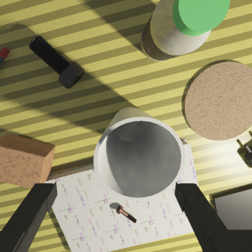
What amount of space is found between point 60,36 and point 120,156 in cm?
15.9

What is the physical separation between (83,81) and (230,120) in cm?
20.1

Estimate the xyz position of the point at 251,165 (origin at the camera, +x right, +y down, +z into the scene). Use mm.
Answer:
(173, 54, 262)

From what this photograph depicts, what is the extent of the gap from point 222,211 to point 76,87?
279mm

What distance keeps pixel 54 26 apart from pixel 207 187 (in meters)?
0.30

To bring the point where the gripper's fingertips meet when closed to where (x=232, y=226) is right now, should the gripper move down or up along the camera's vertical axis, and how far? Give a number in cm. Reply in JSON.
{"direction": "down", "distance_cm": 11.3}

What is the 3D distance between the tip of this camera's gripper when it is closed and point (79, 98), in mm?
149

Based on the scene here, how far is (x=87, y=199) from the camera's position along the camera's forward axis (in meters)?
0.26

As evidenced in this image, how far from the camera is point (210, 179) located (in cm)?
27.8

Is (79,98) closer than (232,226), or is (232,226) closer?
(79,98)

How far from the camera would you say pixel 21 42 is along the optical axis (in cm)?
21.9

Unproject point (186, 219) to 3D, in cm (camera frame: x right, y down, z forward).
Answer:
(8.9, 13.8, 27.5)

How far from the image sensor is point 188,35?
0.422ft

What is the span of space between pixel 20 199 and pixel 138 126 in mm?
210

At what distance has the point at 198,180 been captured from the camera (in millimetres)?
278

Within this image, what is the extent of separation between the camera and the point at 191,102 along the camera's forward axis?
0.24 metres

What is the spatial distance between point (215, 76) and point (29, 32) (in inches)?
9.14

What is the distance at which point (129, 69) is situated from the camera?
0.23 meters

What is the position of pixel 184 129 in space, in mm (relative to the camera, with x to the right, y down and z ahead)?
(79, 5, 256)

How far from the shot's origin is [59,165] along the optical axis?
10.35 inches

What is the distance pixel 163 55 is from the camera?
6.86 inches
